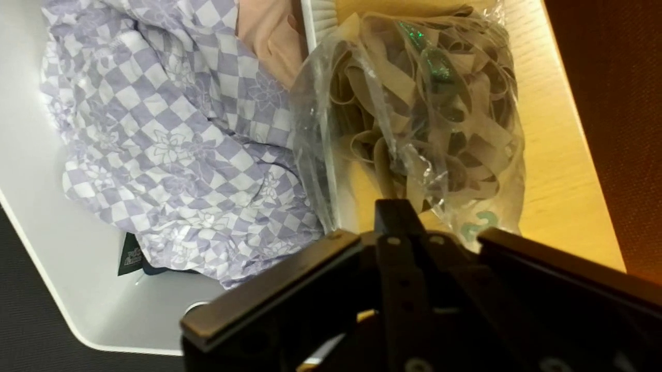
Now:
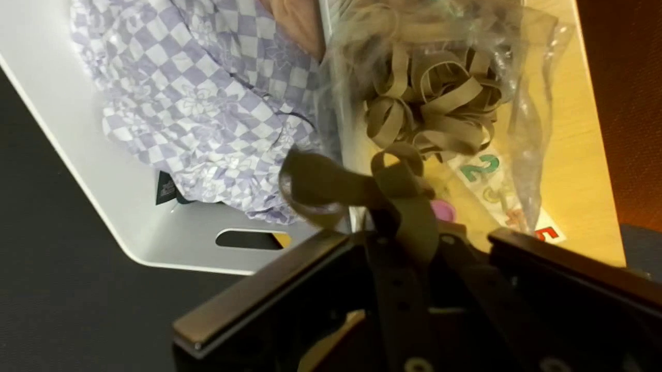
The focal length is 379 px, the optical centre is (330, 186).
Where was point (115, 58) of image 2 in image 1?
[82, 103]
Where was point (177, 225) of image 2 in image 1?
[140, 300]
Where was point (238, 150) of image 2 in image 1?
[214, 204]
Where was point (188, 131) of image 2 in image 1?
[158, 183]
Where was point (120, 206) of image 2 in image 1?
[74, 277]
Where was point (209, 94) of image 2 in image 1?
[183, 140]
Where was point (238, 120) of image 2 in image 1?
[215, 169]
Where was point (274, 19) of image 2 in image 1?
[257, 58]
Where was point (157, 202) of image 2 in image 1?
[119, 273]
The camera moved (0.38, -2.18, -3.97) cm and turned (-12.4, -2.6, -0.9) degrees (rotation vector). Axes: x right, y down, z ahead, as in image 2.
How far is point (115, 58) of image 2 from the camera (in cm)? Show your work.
Match in image 1: (82, 103)
Lens distortion: small
Without the rotation = (82, 103) rotated by (12.4, 2.6, 0.9) degrees = (91, 11)
Shift in y = 11 - 58 = -47 px
Pixels from centre = 11 - 186 = -175 px
Depth = (focal length * move down - pixels from centre * move ahead) / shift = (379 * (-2.18) - (-175) * (-3.97)) / (-47) = (-826.22 - 694.75) / (-47) = -1520.97 / (-47) = 32.4 cm
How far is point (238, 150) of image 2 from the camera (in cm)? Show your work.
Match in image 1: (214, 204)
Lens distortion: small
Without the rotation = (214, 204) rotated by (12.4, 2.6, 0.9) degrees = (232, 120)
Shift in y = 120 - 150 = -30 px
Pixels from centre = 120 - 186 = -66 px
Depth = (focal length * move down - pixels from centre * move ahead) / shift = (379 * (-2.18) - (-66) * (-3.97)) / (-30) = (-826.22 - 262.02) / (-30) = -1088.24 / (-30) = 36.3 cm
